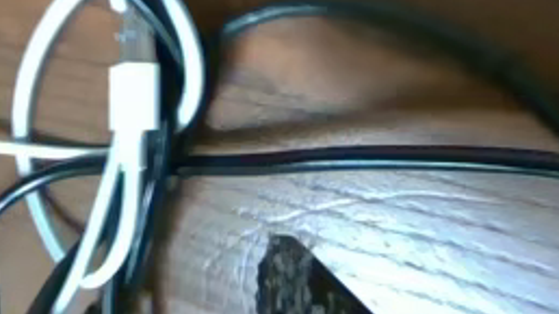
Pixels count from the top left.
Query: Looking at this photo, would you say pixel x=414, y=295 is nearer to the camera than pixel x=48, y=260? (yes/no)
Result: Yes
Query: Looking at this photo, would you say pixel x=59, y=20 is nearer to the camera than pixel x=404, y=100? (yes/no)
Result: No
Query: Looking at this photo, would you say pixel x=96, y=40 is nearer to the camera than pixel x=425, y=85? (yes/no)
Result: No
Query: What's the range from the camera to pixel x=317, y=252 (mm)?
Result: 153
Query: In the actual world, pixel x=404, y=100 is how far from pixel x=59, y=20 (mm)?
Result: 84
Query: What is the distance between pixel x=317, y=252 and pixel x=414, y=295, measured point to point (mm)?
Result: 20
